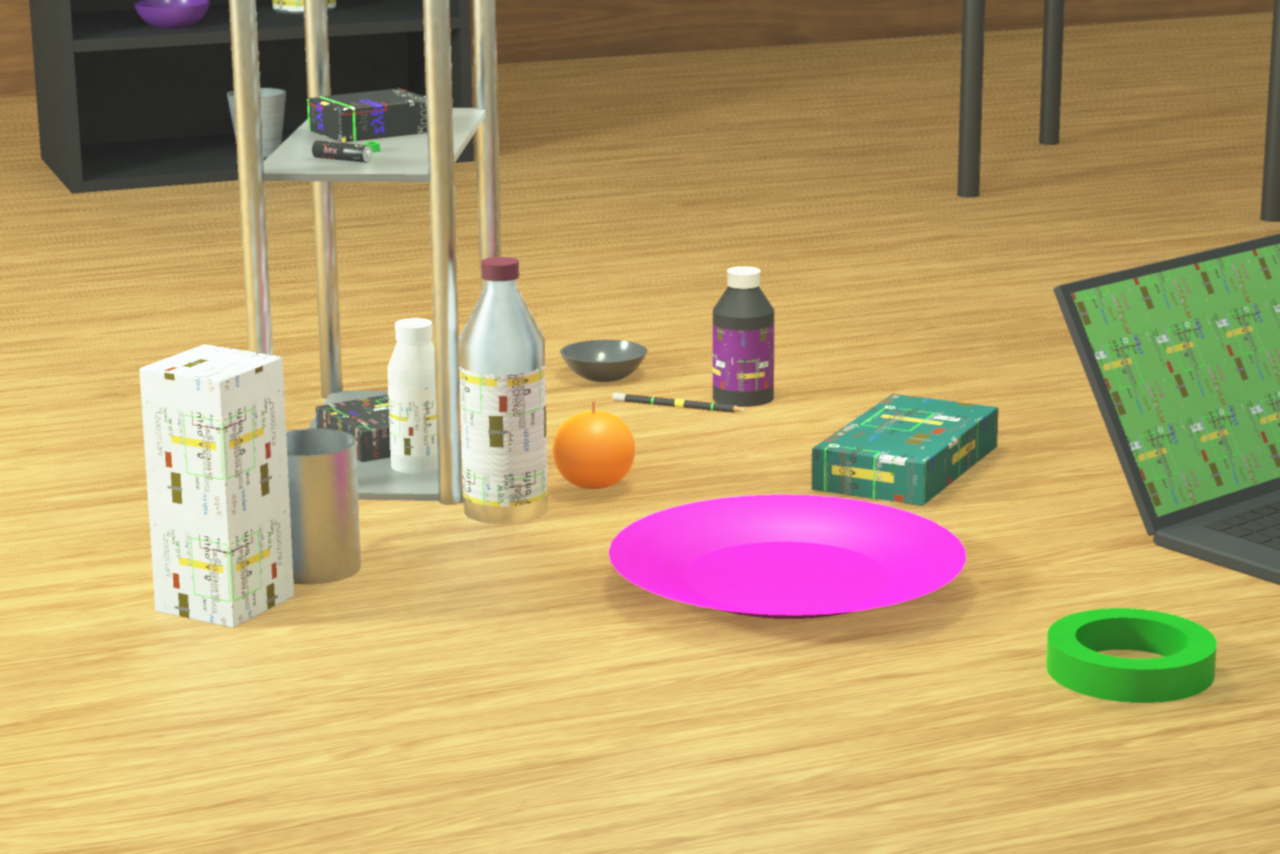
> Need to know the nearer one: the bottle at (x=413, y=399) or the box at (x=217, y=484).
Looks like the box.
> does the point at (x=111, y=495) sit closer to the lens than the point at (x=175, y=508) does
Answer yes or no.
No.
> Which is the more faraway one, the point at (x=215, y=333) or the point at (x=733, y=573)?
The point at (x=215, y=333) is the farther one.
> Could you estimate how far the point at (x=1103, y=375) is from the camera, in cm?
It's 204cm away.
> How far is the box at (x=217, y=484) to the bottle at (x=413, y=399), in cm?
I get 36cm.
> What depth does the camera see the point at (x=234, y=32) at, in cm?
203cm, roughly.
